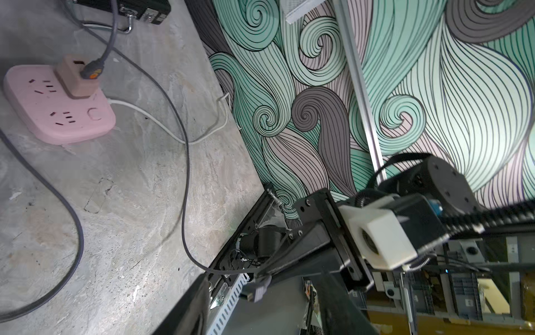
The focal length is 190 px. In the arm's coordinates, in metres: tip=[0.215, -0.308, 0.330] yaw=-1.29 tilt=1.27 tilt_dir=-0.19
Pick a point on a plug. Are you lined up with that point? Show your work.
Plug: at (256, 289)
Spot straight below the gripper: (68, 287)
Gap right in the image ~ 0.060 m
Gap up in the image ~ -0.004 m
Image right, in the arm's axes = (cos(yaw), sin(yaw)) = (cos(-1.29), sin(-1.29)) = (0.277, -0.961)
Image up, in the arm's axes = (-sin(yaw), cos(yaw)) = (0.961, 0.277)
Move = gap right * image right + gap up * image up = 0.060 * (0.277, -0.961) + (-0.004) * (0.961, 0.277) = (0.013, -0.059) m
New position = tip + move = (0.215, -0.308) + (0.013, -0.059) = (0.228, -0.367) m
Distance to move = sqrt(0.013**2 + (-0.059)**2) = 0.060 m
Lined up (within 0.02 m)? 0.060 >= 0.02, so no
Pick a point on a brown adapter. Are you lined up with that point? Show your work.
Brown adapter: at (75, 76)
Spot straight below the gripper: (68, 287)
Gap right in the image ~ -0.106 m (measured parallel to the ground, though from here the point appears right of the landing spot)
Gap up in the image ~ 0.226 m
Image right, in the arm's axes = (cos(yaw), sin(yaw)) = (cos(-1.29), sin(-1.29)) = (0.277, -0.961)
Image up, in the arm's axes = (-sin(yaw), cos(yaw)) = (0.961, 0.277)
Move = gap right * image right + gap up * image up = -0.106 * (0.277, -0.961) + 0.226 * (0.961, 0.277) = (0.188, 0.164) m
New position = tip + move = (0.215, -0.308) + (0.188, 0.164) = (0.403, -0.144) m
Distance to move = sqrt(0.188**2 + 0.164**2) = 0.249 m
Lined up (within 0.02 m)? 0.249 >= 0.02, so no
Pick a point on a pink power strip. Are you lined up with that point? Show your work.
Pink power strip: at (58, 116)
Spot straight below the gripper: (68, 287)
Gap right in the image ~ -0.099 m
Gap up in the image ~ 0.191 m
Image right, in the arm's axes = (cos(yaw), sin(yaw)) = (cos(-1.29), sin(-1.29)) = (0.277, -0.961)
Image up, in the arm's axes = (-sin(yaw), cos(yaw)) = (0.961, 0.277)
Move = gap right * image right + gap up * image up = -0.099 * (0.277, -0.961) + 0.191 * (0.961, 0.277) = (0.156, 0.148) m
New position = tip + move = (0.215, -0.308) + (0.156, 0.148) = (0.371, -0.160) m
Distance to move = sqrt(0.156**2 + 0.148**2) = 0.215 m
Lined up (within 0.02 m)? 0.215 >= 0.02, so no
